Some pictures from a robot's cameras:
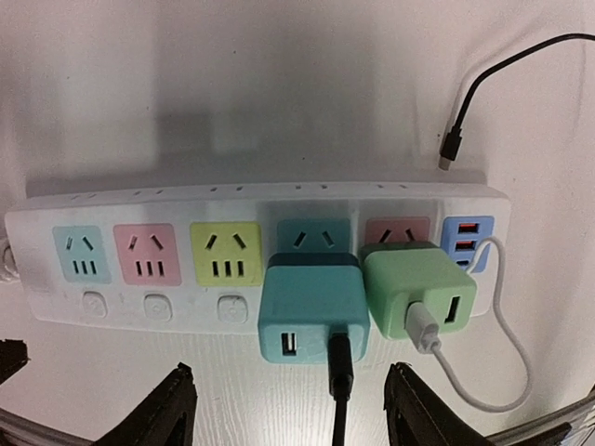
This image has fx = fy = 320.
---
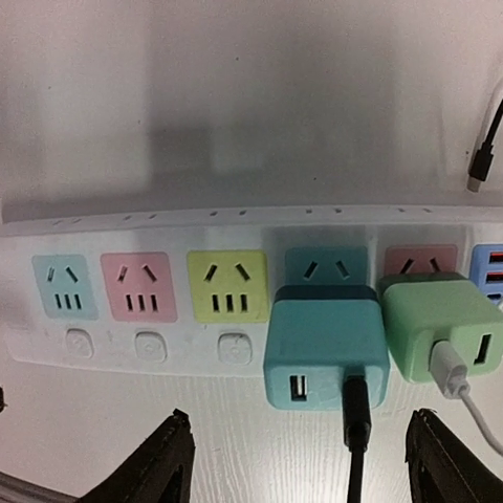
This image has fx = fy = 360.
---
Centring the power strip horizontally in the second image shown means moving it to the right.
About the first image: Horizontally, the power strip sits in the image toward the left.
